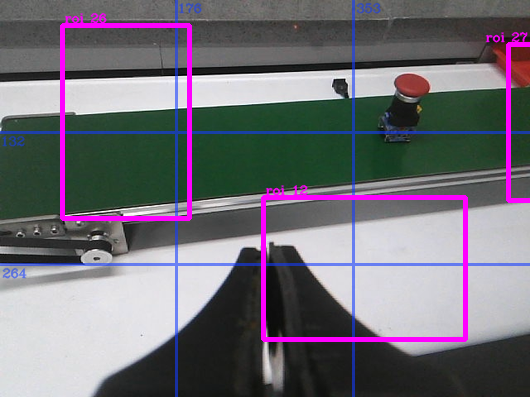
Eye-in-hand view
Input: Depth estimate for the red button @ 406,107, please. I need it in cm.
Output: 44.2 cm or so.
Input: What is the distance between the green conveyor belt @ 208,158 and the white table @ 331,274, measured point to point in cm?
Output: Around 18.2 cm, point to point.
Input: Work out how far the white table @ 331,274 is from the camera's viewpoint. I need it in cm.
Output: The depth is 43.4 cm.
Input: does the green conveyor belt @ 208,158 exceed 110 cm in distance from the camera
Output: no
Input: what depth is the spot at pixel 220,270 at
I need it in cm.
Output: Approximately 42.8 cm.
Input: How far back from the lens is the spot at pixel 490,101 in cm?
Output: Its depth is about 55.7 cm.
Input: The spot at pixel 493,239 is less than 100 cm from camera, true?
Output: yes
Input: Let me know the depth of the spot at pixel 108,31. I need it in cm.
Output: It's roughly 59.0 cm from the lens.
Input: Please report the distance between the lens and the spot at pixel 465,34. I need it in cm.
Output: 71.1 cm from the camera.
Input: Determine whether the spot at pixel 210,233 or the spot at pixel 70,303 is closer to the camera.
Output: The spot at pixel 70,303 is in front.
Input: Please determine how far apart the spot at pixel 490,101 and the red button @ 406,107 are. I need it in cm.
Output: 19.4 cm
